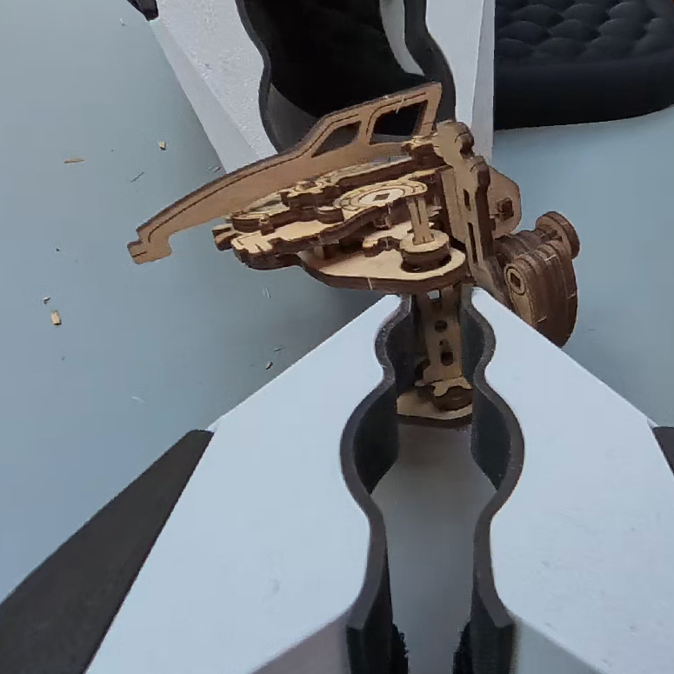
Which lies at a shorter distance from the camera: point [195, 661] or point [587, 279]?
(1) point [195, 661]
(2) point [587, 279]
1

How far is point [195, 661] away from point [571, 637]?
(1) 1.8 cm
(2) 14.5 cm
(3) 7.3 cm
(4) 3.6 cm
4

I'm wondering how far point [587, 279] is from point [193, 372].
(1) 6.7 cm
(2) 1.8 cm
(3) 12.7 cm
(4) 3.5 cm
3

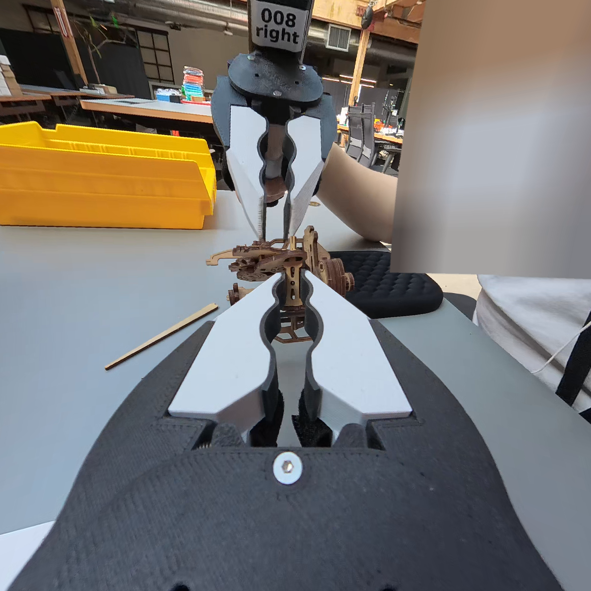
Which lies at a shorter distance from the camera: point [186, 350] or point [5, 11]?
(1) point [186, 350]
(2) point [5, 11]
1

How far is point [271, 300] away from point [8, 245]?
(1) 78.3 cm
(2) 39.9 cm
2

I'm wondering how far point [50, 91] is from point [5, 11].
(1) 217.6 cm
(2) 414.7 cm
2

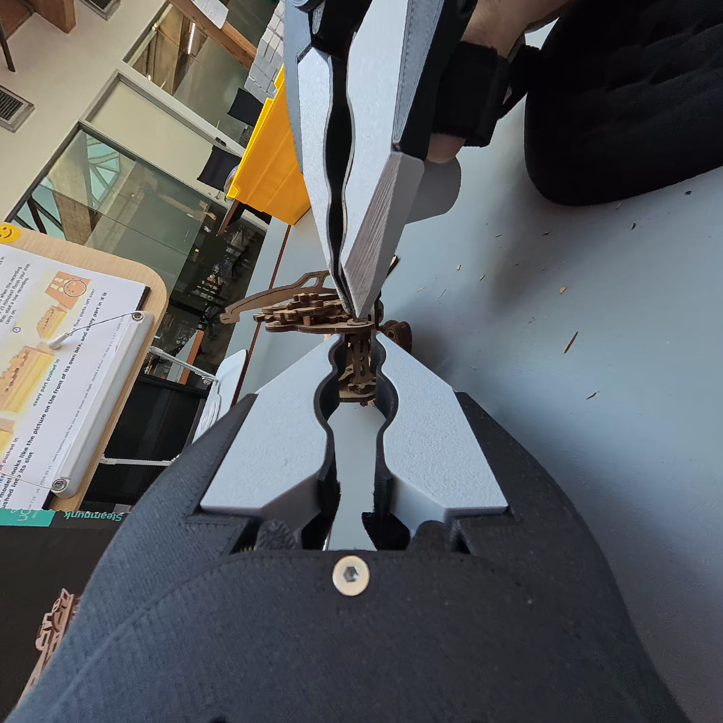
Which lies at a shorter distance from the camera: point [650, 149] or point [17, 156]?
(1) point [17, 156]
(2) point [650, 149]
2

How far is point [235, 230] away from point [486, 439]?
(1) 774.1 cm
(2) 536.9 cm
2

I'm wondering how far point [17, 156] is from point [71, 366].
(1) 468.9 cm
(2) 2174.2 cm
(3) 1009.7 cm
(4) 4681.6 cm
1

